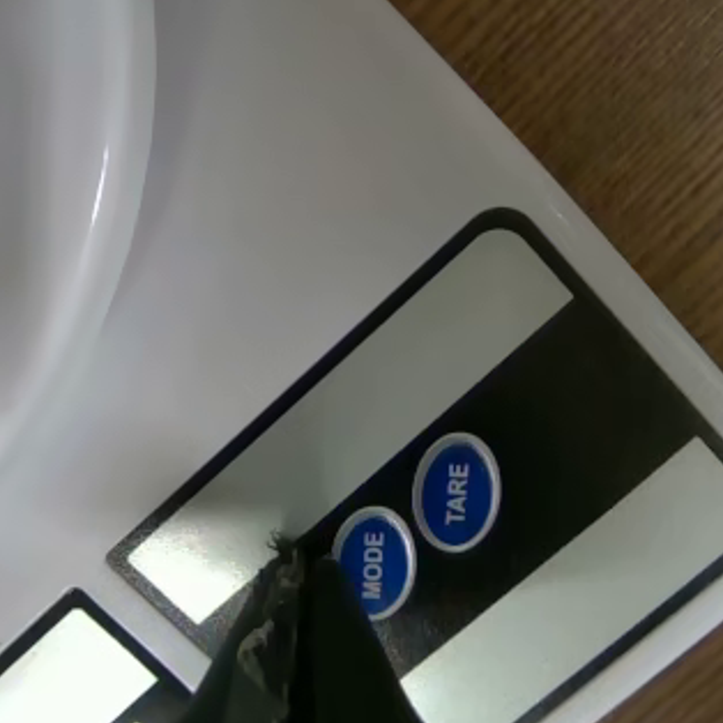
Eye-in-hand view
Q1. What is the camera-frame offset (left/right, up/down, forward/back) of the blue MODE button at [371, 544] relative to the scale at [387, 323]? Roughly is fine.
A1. Left by 0 centimeters, down by 3 centimeters, forward by 0 centimeters.

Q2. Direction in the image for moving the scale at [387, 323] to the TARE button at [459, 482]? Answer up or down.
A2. Down.

